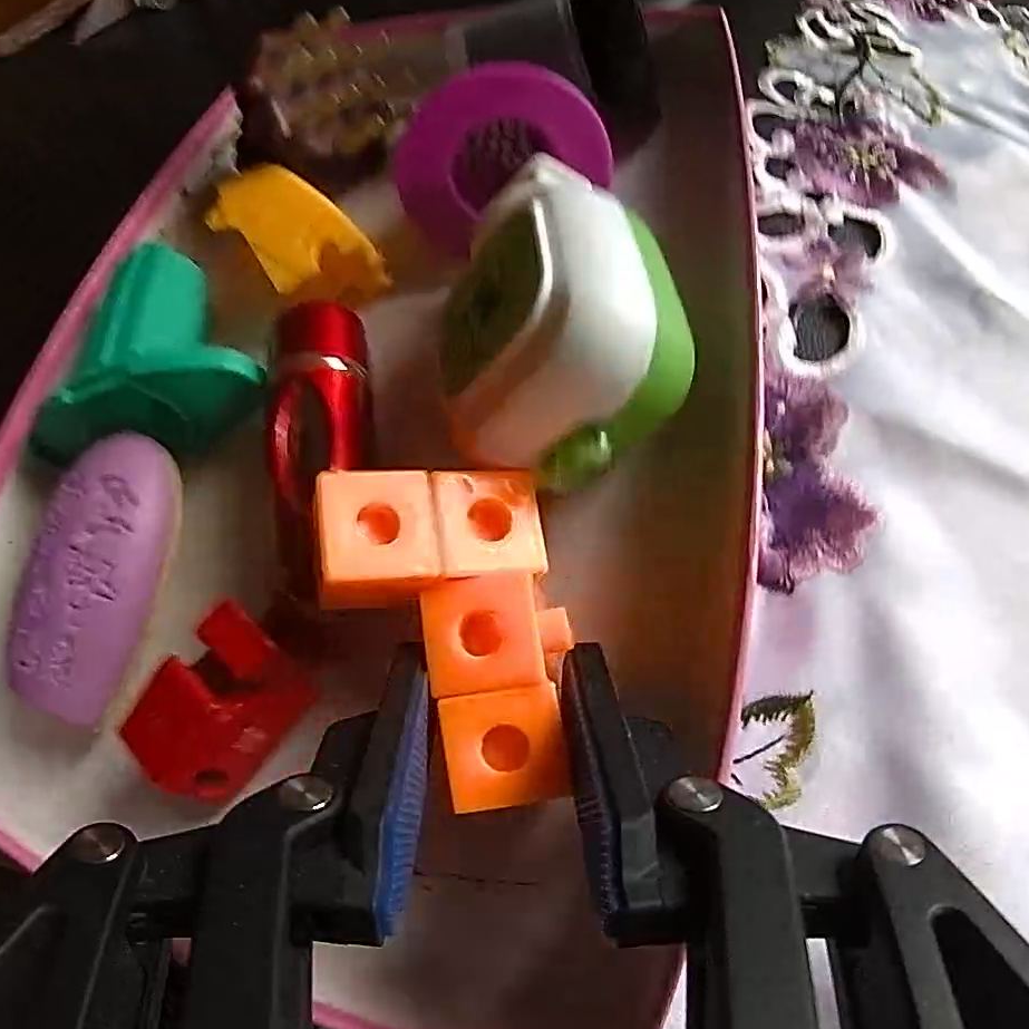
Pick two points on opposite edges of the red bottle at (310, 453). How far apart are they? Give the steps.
Real span ~ 2.4 cm
Opposite edges: (267, 453), (374, 453)
Span in the image = 374 - 267 = 107 px
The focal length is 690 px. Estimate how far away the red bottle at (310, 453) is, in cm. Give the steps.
Distance = focal length * real span / span in the image = 690 * 2.4 / 107 = 15.5 cm
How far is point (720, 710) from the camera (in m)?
0.105
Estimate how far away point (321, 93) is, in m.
0.187
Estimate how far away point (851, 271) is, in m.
0.174
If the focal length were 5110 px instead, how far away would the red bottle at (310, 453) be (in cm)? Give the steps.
Distance = focal length * real span / span in the image = 5110 * 2.4 / 107 = 114.6 cm
